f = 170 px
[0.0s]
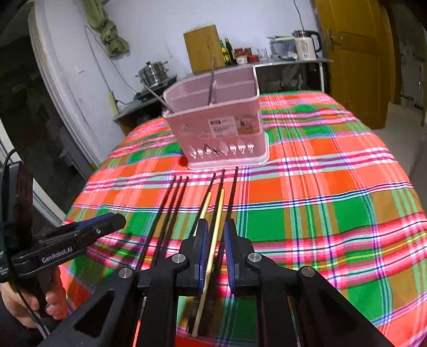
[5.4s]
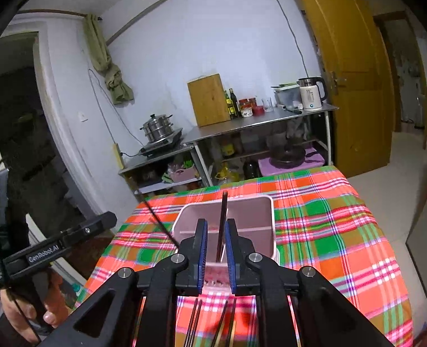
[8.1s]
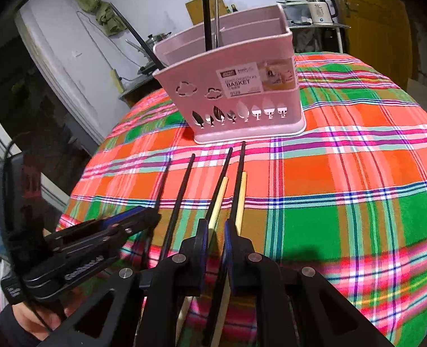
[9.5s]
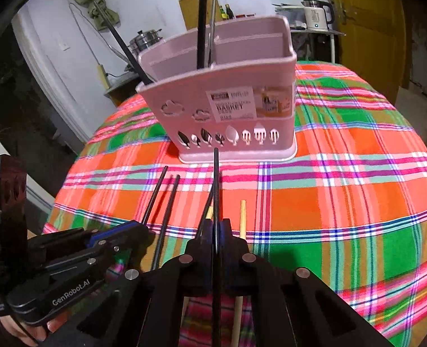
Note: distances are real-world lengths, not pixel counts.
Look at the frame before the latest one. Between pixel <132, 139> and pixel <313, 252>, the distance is 35 centimeters.
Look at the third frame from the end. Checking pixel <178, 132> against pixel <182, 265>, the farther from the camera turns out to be pixel <178, 132>.
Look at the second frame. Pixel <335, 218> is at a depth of 29 centimeters.
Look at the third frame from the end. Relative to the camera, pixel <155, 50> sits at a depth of 129 centimeters.
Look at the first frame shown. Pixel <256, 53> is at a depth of 125 centimeters.
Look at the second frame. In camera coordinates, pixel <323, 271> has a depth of 21 centimeters.
